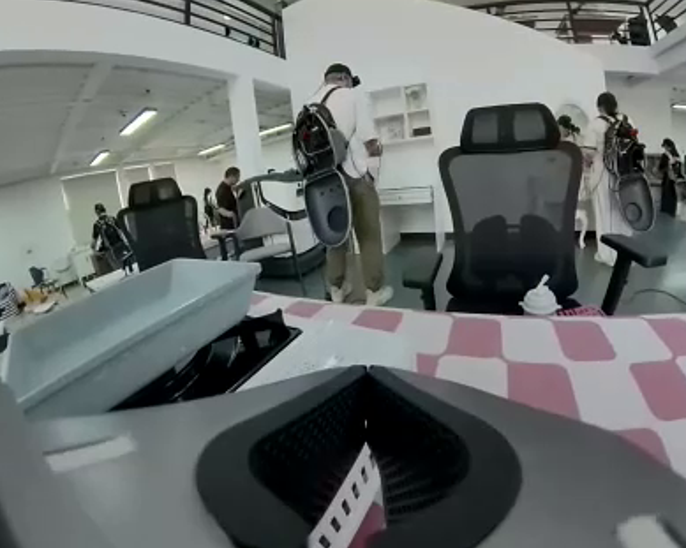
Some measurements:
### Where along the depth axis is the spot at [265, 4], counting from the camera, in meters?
2.978 meters.

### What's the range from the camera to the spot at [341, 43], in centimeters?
272.6 centimeters.

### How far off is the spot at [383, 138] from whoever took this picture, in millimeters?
2897 millimeters.

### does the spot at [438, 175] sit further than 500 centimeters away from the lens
Nope.

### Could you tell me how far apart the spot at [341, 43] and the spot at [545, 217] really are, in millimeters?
3507 millimeters.

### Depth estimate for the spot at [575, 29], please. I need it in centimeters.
227.2 centimeters.

